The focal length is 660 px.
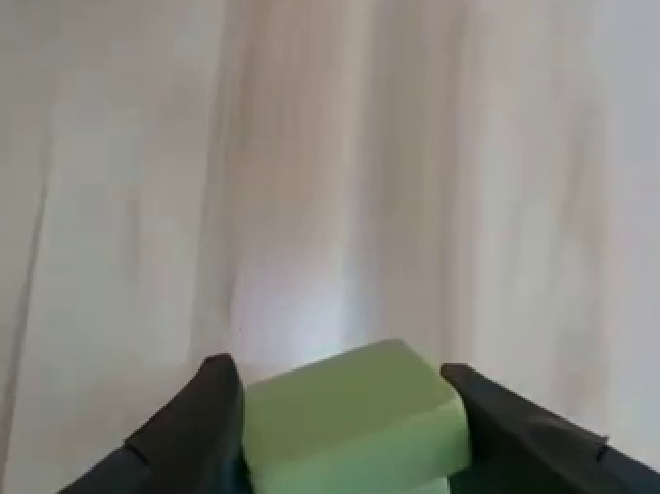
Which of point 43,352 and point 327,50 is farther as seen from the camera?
point 327,50

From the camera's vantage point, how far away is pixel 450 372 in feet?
0.331

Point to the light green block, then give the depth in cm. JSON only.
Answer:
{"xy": [354, 425], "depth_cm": 8.8}

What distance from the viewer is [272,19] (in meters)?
0.209

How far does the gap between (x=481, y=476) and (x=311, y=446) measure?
0.072 feet

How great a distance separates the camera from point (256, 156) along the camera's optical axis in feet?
0.651

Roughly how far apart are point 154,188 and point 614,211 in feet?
0.494

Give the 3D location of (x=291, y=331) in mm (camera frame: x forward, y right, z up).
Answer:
(191, -12, -25)

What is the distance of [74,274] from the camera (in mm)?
177

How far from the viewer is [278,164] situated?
0.656 feet

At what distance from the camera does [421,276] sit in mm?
205

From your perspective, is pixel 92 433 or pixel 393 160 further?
pixel 393 160

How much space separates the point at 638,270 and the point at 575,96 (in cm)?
6.2

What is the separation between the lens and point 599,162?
23.2cm

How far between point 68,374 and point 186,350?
0.105 ft

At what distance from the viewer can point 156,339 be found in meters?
0.180

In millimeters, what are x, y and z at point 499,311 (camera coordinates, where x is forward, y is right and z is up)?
(210, 52, -20)

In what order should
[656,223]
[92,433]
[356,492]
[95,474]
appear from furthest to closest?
[656,223]
[92,433]
[356,492]
[95,474]
